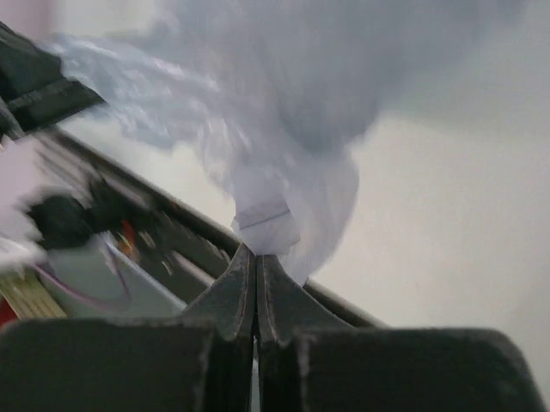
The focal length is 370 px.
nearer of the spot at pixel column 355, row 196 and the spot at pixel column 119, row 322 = spot at pixel column 119, row 322
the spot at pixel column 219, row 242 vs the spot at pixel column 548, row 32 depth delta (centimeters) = 22.9
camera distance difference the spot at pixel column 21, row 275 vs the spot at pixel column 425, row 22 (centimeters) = 54.2
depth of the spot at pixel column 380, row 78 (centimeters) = 34.5
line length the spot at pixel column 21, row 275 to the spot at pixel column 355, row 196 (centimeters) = 85.9
